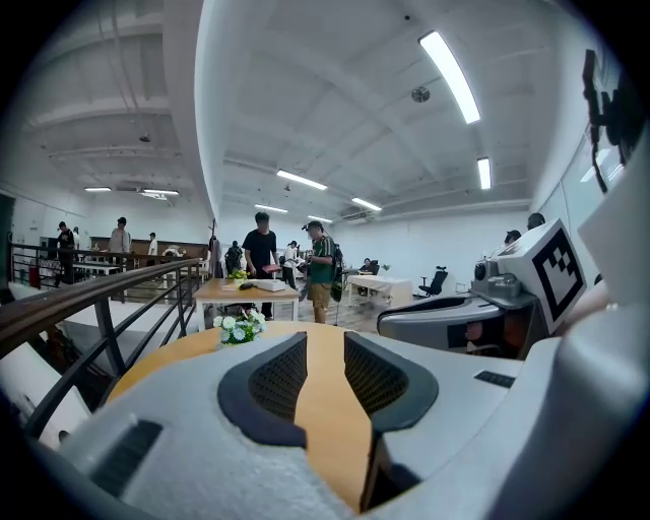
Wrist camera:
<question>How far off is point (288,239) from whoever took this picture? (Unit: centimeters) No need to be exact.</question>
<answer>The camera is 597 centimeters from point (288,239).</answer>
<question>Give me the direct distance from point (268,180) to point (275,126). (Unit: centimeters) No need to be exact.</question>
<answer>207 centimeters or so.</answer>
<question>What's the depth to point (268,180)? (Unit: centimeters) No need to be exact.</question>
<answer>It's 425 centimeters away.</answer>
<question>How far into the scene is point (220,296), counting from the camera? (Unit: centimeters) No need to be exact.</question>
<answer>Approximately 116 centimeters.</answer>
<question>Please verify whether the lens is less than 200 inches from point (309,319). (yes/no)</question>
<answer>Yes.</answer>
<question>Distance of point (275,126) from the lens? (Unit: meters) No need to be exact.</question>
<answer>2.34 meters, roughly.</answer>
